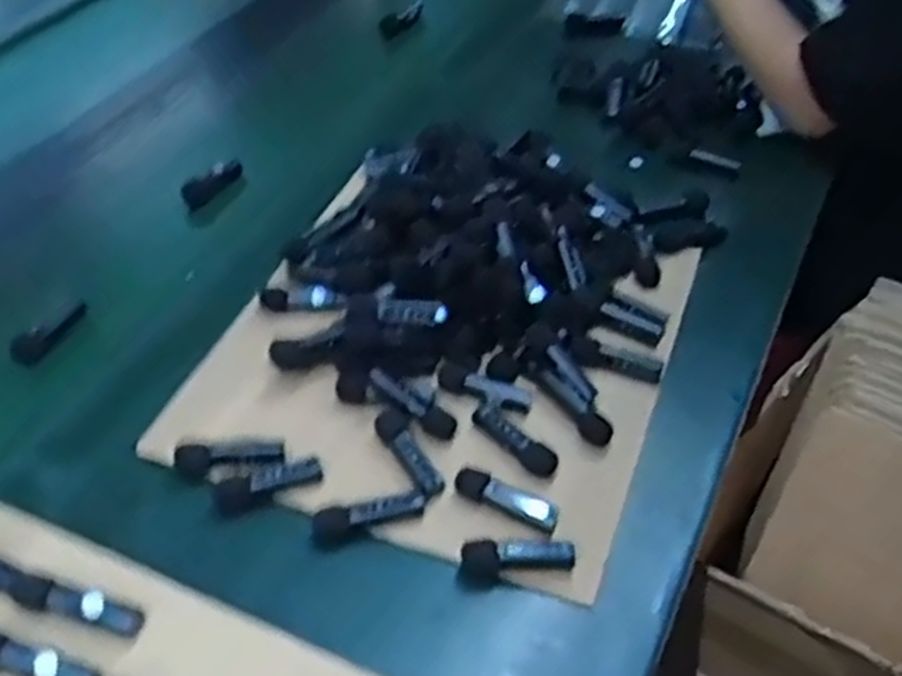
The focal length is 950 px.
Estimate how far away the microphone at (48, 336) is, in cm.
67.9
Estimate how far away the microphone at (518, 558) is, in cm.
54.6
